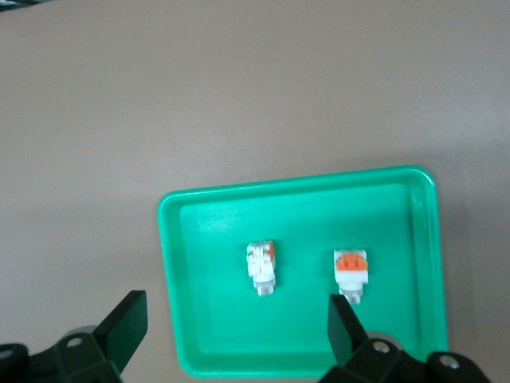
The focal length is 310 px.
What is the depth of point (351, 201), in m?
0.384
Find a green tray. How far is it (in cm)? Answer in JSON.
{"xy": [234, 333], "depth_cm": 42.1}
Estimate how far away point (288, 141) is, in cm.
38.9
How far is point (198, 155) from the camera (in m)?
0.407
